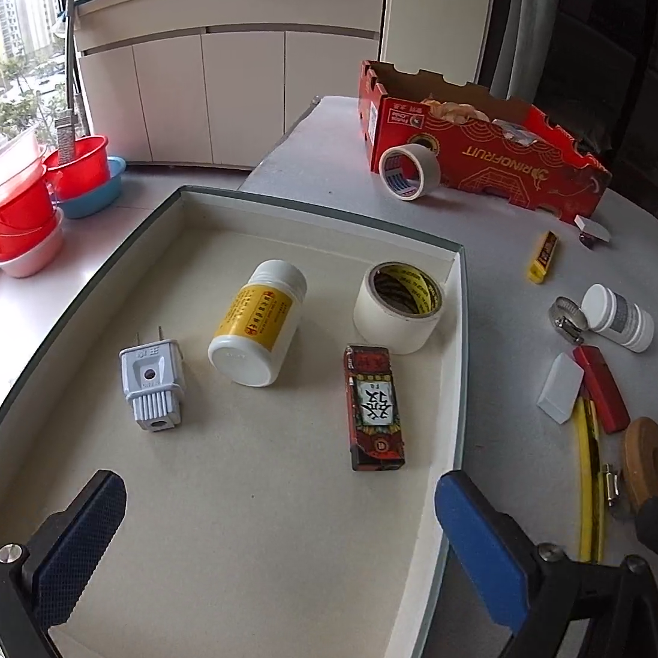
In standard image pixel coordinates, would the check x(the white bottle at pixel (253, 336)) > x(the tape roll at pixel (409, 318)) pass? no
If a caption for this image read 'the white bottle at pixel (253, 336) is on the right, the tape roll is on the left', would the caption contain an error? yes
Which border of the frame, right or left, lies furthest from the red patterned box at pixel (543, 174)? left
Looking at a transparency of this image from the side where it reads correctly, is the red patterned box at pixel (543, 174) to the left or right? right
